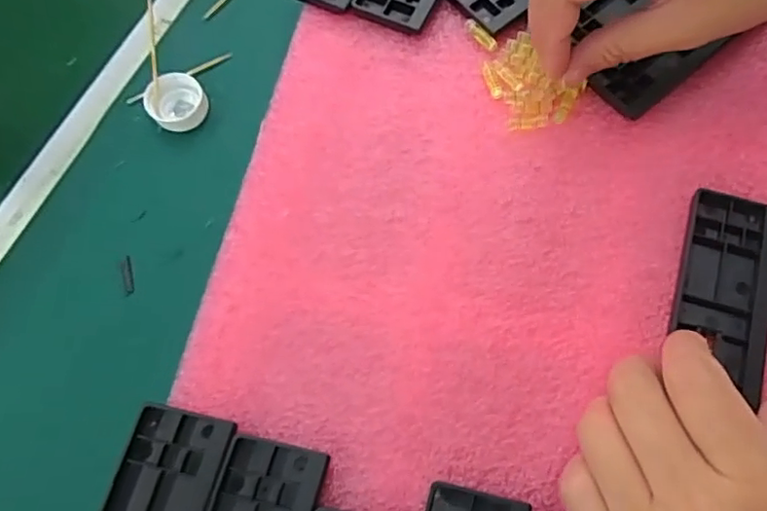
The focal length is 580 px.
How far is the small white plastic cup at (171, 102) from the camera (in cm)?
32.1
